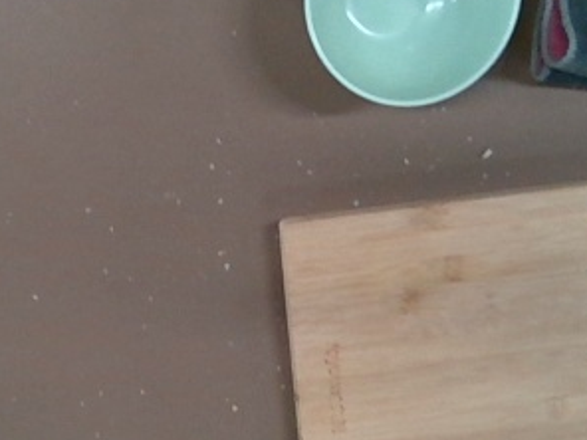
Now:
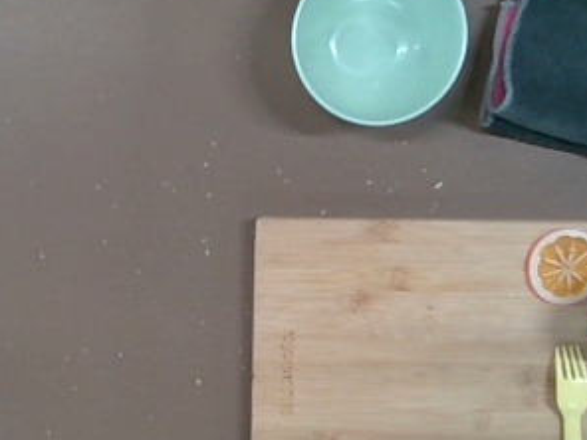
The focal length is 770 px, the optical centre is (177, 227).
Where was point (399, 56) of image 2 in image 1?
[433, 10]
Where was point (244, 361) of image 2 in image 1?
[284, 380]
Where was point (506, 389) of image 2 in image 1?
[582, 371]
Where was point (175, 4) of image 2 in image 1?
out of view
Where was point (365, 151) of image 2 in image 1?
[399, 125]
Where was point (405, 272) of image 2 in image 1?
[459, 261]
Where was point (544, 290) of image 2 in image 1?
out of view
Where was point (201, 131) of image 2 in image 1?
[201, 128]
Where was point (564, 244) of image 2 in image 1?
out of view
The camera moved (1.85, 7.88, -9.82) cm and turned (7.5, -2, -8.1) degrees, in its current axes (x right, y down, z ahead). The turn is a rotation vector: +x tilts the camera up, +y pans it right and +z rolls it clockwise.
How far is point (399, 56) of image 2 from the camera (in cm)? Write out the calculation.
Same point in image 1: (433, 10)
Lens distortion: small
With the camera's turn undone = (433, 10) rotated by (-7.5, 2, 8.1) degrees = (477, 152)
Parallax in y = 152 - 56 = 96 px
Pixels from centre = 152 - 227 = -75 px
Depth = (focal length · move down - pixels from centre · move ahead) / parallax = (770 · 7.88 - (-75) · (-9.82)) / 96 = (6067.6 - 736.5) / 96 = 5331.1 / 96 = 55.5 cm
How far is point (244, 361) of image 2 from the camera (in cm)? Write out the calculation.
Same point in image 1: (284, 380)
Lens distortion: small
With the camera's turn undone = (284, 380) rotated by (-7.5, 2, 8.1) degrees = (285, 505)
Parallax in y = 505 - 361 = 144 px
Pixels from centre = 505 - 227 = 278 px
Depth = (focal length · move down - pixels from centre · move ahead) / parallax = (770 · 7.88 - 278 · (-9.82)) / 144 = (6067.6 - (-2729.96)) / 144 = 8797.56 / 144 = 61.1 cm
